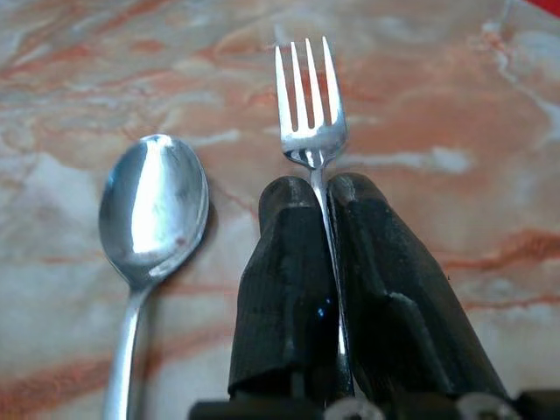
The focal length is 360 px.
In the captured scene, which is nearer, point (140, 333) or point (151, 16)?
point (140, 333)

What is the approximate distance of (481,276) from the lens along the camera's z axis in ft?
0.39

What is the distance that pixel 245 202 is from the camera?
0.14 meters

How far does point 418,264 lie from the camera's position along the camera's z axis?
0.06 meters

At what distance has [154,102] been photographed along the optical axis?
0.20 meters

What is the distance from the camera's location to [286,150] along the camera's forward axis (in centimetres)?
13.1

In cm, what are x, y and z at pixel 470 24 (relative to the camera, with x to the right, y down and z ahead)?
(12.9, -12.4, 23.8)

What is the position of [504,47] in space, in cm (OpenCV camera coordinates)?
(13.7, -9.8, 21.5)

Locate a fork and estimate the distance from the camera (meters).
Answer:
[316, 144], 0.128 meters

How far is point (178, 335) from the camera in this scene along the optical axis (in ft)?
0.36

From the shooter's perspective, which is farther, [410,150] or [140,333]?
[410,150]

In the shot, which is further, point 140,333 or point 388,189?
point 388,189

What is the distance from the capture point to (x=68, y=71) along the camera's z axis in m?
0.23

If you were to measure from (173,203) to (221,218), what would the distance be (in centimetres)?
2.1

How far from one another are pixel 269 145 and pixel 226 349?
94 millimetres

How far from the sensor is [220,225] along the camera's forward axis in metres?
0.14

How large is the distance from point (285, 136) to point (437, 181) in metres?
0.07

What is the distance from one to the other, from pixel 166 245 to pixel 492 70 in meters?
0.20
